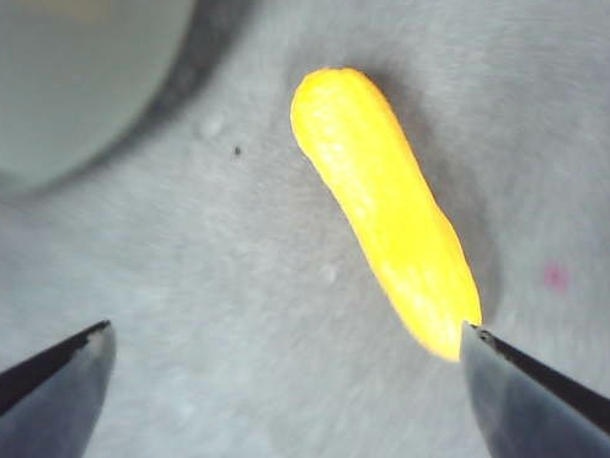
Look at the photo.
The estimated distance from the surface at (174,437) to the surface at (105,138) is 15.0 centimeters.
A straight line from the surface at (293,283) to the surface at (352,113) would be 8.8 centimeters long.
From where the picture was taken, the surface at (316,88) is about 23.5 centimeters away.
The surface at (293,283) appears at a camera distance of 27.0 centimeters.
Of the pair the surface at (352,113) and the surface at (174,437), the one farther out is the surface at (174,437).
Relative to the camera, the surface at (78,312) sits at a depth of 29.1 centimeters.
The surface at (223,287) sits 27.7 centimeters from the camera.
